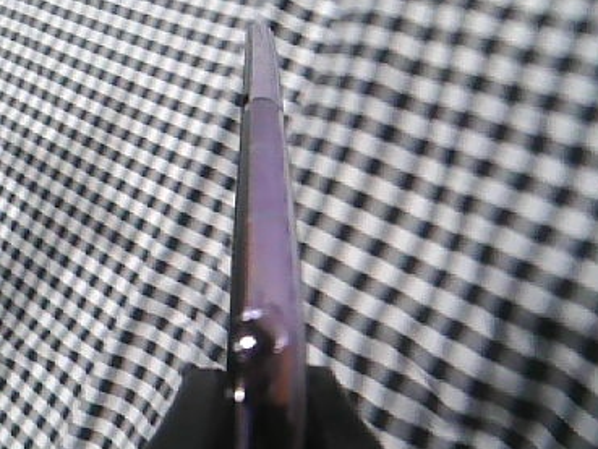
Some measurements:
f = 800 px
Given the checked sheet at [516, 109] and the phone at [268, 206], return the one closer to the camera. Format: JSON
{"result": "phone"}
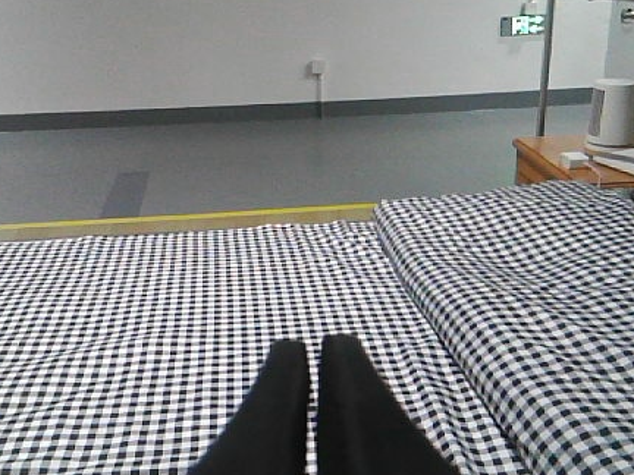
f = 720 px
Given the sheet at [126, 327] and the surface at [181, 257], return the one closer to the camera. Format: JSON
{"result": "sheet at [126, 327]"}
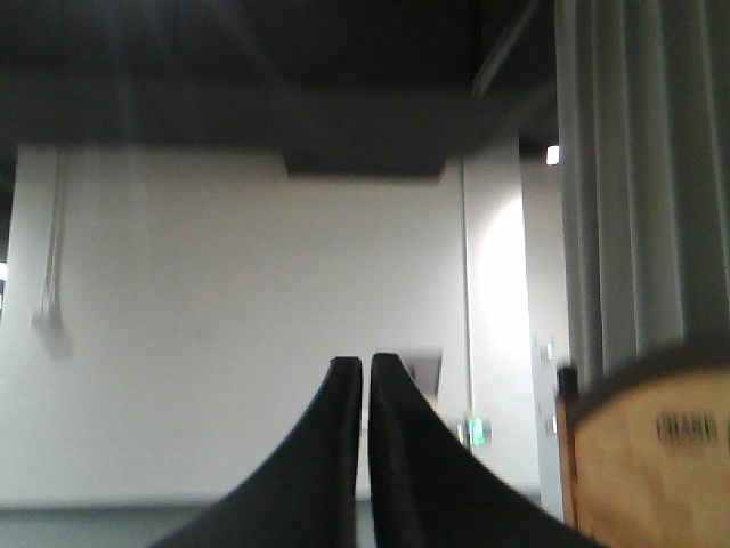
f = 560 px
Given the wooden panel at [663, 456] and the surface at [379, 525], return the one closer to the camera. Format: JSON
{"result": "surface at [379, 525]"}
